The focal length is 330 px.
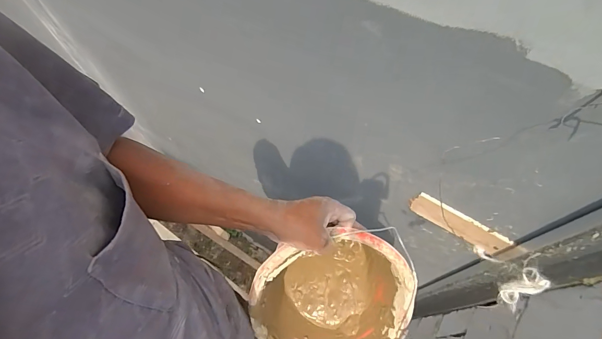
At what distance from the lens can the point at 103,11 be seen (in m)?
0.84

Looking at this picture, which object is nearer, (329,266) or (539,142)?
(539,142)

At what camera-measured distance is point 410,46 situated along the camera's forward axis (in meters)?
0.40

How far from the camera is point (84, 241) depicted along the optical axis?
0.21 metres

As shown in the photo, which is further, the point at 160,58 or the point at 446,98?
the point at 160,58

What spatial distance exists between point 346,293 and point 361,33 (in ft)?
1.42

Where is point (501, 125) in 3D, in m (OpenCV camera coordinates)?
(0.248, -0.055, 0.407)

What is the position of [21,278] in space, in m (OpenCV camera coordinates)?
(-0.142, 0.055, 0.170)

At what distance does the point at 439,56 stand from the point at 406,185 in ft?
1.05

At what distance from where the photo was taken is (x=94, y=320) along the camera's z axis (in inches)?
8.55

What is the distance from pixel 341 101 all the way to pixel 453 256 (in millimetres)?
459

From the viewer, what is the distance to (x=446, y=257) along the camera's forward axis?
774mm

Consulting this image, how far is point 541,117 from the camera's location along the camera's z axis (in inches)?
14.45

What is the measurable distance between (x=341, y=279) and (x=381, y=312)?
0.09 meters

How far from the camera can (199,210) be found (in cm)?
40.9

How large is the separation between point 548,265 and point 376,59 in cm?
44.3

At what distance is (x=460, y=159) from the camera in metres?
0.49

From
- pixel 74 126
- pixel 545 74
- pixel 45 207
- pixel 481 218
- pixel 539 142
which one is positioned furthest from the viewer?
pixel 481 218

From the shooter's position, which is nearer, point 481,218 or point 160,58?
point 481,218

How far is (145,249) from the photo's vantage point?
277 mm

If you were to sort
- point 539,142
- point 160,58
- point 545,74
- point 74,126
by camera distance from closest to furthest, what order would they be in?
point 74,126, point 545,74, point 539,142, point 160,58

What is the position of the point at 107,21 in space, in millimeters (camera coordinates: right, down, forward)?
(-505, -387, 863)

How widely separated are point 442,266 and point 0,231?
85.5 centimetres
